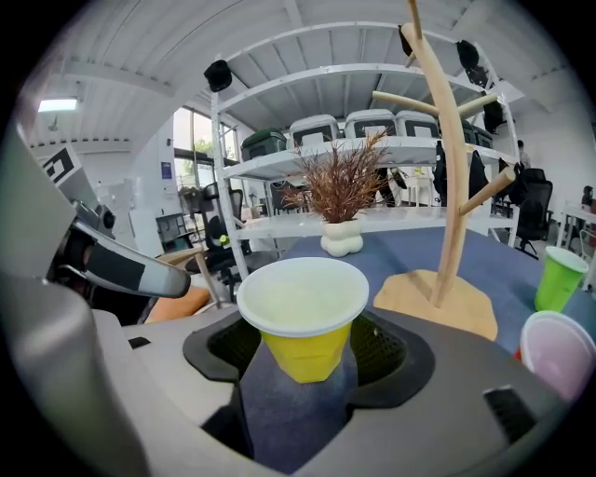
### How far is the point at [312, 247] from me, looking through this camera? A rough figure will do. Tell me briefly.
The camera is separated from the point at [312, 247] by 40 cm.

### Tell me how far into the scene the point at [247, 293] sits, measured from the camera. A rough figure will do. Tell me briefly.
In camera coordinates, the point at [247, 293] has a depth of 7 cm.

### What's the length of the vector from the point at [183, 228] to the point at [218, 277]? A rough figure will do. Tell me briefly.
distance from the point at [183, 228] to the point at [218, 277] is roughly 296 cm

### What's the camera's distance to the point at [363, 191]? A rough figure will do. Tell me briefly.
The depth of the point at [363, 191] is 27 cm.

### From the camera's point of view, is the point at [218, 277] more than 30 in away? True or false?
True.

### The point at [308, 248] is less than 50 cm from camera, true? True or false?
True.

